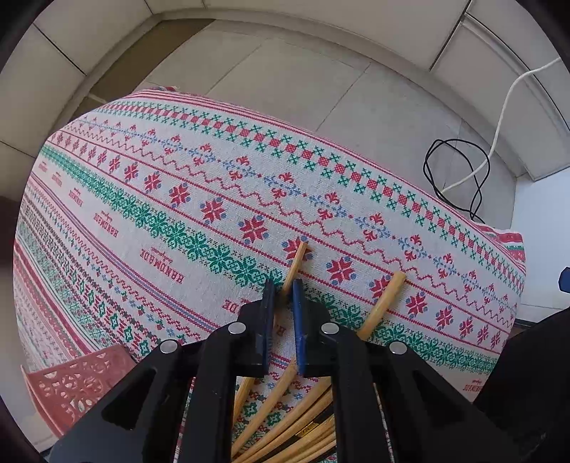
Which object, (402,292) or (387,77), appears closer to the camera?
(402,292)

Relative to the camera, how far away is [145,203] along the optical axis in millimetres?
135

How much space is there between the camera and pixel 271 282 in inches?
4.70

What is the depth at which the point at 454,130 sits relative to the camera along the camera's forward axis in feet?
1.303

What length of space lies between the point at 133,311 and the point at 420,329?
0.666 feet

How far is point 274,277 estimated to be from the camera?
12.5 centimetres

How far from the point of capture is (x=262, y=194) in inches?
5.15

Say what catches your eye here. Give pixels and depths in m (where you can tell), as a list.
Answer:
- chopsticks (285, 420): 0.109 m
- red openwork basket (71, 385)

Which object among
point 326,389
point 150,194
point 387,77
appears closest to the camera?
point 326,389

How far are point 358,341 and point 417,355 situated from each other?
0.96 inches

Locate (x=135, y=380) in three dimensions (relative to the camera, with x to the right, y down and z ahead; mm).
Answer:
(-49, 48, 47)

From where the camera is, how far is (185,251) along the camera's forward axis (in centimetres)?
13.0

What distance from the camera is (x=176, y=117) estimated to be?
0.467 ft

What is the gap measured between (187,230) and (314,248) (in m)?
0.080

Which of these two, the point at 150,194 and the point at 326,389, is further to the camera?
the point at 150,194

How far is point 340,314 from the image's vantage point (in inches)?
4.74

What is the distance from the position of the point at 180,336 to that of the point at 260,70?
0.576 m

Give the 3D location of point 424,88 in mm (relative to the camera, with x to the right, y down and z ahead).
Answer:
(373, -387, 402)
